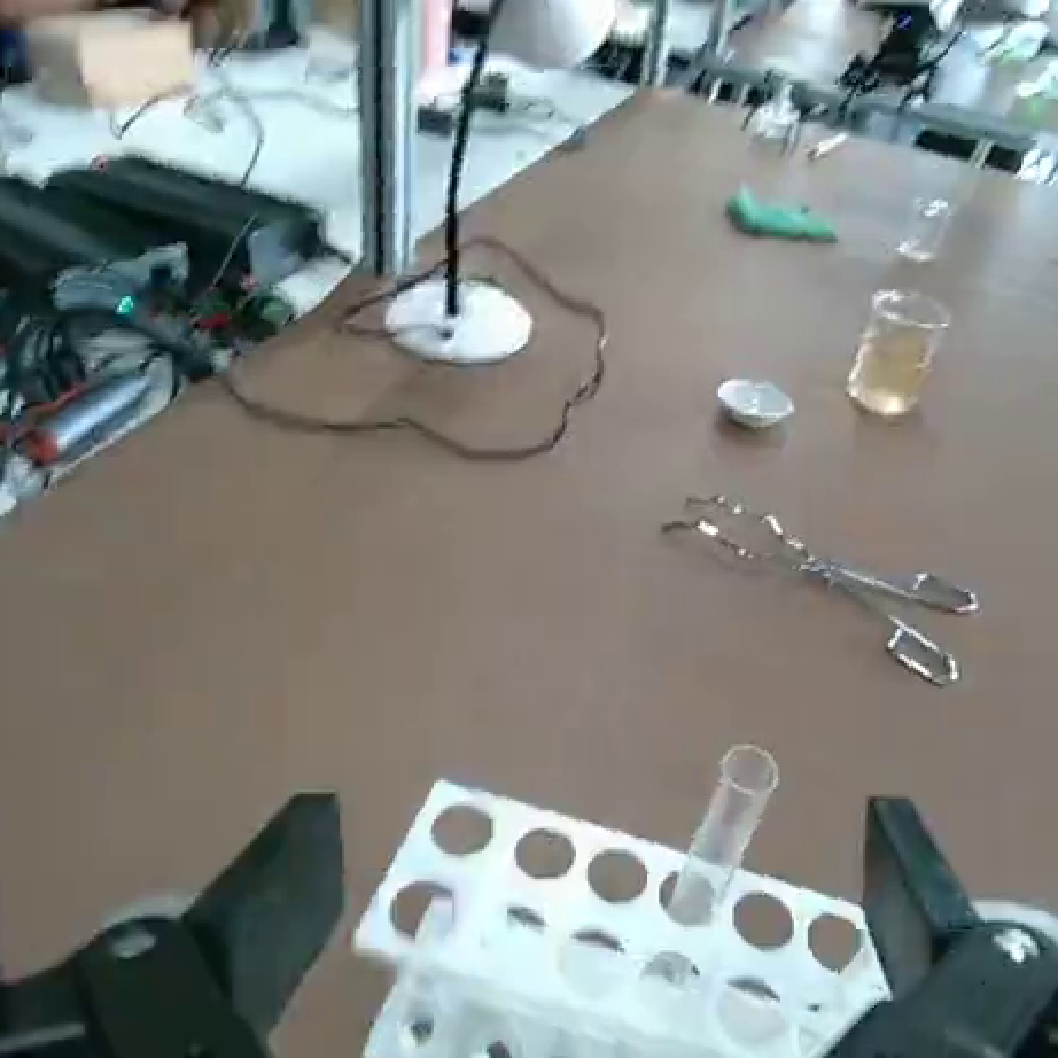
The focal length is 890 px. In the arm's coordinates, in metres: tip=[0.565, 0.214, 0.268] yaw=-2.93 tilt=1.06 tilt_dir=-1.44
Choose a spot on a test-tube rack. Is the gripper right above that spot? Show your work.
Test-tube rack: pixel (529, 937)
Going straight down, the gripper lands: below the image
Offset right in the image ≈ -0.014 m
Offset up in the image ≈ 0.064 m
Image right, in the arm's axes = (cos(yaw), sin(yaw)) = (cos(-2.93), sin(-2.93)) = (-0.978, -0.210)
Image up, in the arm's axes = (-sin(yaw), cos(yaw)) = (0.210, -0.978)
Move = offset right · image right + offset up · image up = -0.014 · (-0.978, -0.210) + 0.064 · (0.210, -0.978) = (0.027, -0.060) m
Target = tip + move = (0.565, 0.214) + (0.027, -0.060) = (0.592, 0.154) m
Distance to move = √(0.027² + (-0.060)²) = 0.066 m
Lined up (within 0.02 m)? 0.066 ≥ 0.02, so no
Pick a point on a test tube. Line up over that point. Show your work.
Test tube: pixel (749, 769)
Going straight down, the gripper lands: below the image
Offset right in the image ≈ 0.052 m
Offset up in the image ≈ 0.095 m
Image right, in the arm's axes = (cos(yaw), sin(yaw)) = (cos(-2.93), sin(-2.93)) = (-0.978, -0.210)
Image up, in the arm's axes = (-sin(yaw), cos(yaw)) = (0.210, -0.978)
Move = offset right · image right + offset up · image up = 0.052 · (-0.978, -0.210) + 0.095 · (0.210, -0.978) = (-0.031, -0.104) m
Target = tip + move = (0.565, 0.214) + (-0.031, -0.104) = (0.534, 0.110) m
Distance to move = √((-0.031)² + (-0.104)²) = 0.109 m
Lined up to begin with (within 0.02 m)? 0.109 ≥ 0.02, so no
